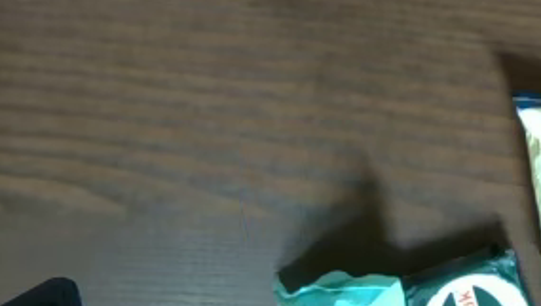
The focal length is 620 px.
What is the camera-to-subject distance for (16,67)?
0.327 metres

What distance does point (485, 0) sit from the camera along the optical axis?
1.031 feet

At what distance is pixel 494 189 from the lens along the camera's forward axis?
12.39 inches

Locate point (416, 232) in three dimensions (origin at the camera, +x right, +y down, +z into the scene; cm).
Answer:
(7.6, 4.1, 31.7)

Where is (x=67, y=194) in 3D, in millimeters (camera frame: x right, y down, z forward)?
(-99, 20, 326)

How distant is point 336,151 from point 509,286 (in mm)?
108

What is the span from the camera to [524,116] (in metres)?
0.268

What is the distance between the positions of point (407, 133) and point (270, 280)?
102mm

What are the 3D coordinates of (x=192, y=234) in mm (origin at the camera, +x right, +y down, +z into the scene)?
(-37, 40, 323)

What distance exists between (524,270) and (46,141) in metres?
0.253

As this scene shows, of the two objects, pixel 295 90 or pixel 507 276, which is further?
pixel 295 90

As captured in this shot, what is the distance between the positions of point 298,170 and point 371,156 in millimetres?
38

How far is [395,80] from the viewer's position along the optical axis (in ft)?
1.040

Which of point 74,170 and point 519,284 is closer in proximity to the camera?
point 519,284

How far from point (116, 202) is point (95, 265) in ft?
0.105

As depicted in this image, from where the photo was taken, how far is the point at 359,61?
0.318 meters

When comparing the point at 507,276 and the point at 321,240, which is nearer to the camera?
the point at 507,276

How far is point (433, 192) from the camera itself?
31.7 cm

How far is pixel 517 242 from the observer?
0.314 m

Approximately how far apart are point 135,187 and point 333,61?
0.118 m

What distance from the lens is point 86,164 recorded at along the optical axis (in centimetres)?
32.6
